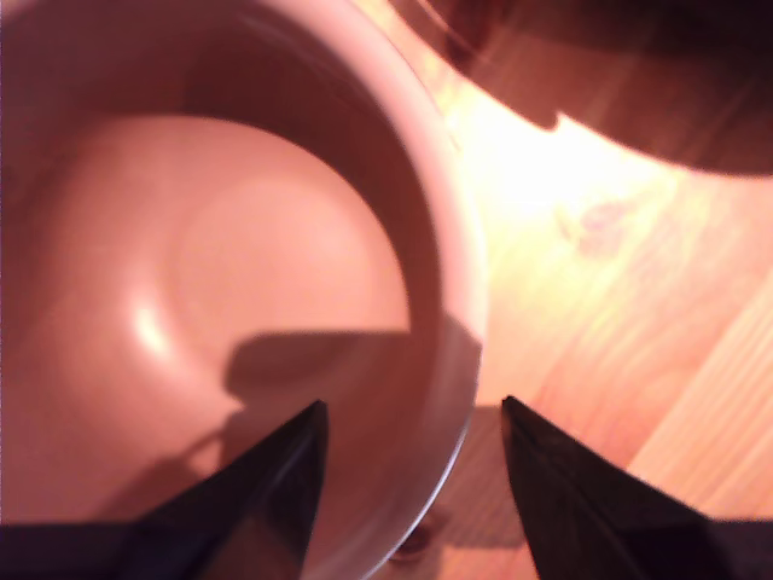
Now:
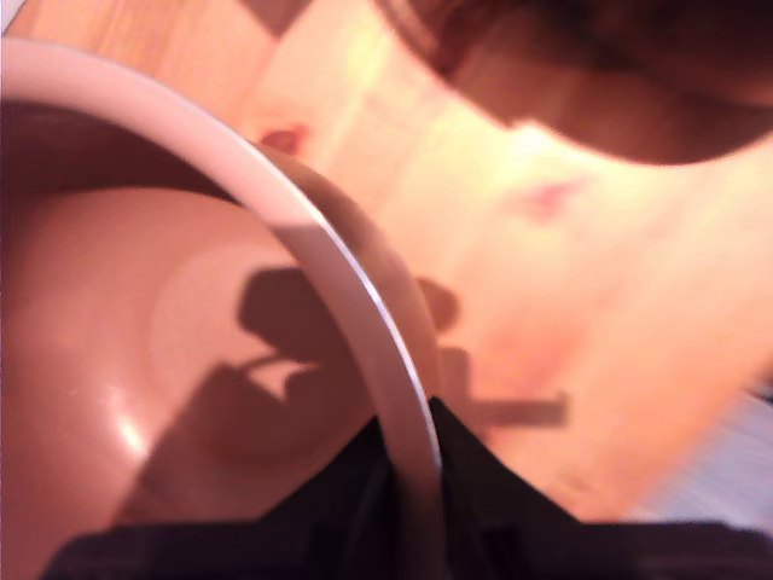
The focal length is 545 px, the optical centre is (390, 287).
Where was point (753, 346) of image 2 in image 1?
out of view
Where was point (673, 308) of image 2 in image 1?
out of view
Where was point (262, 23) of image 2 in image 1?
out of view
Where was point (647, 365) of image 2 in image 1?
out of view
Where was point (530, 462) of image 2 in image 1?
out of view
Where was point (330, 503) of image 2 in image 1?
on the gripper
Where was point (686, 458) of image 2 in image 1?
out of view
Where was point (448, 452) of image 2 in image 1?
on the gripper
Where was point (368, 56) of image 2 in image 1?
out of view
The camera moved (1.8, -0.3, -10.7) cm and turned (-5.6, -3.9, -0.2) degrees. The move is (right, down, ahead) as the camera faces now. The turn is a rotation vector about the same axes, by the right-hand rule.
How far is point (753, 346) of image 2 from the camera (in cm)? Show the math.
Match in image 1: out of view, so can't triangulate
Depth by eye ≈ 25.5 cm
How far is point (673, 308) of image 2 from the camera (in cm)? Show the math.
Match in image 1: out of view, so can't triangulate
Depth by eye ≈ 25.8 cm
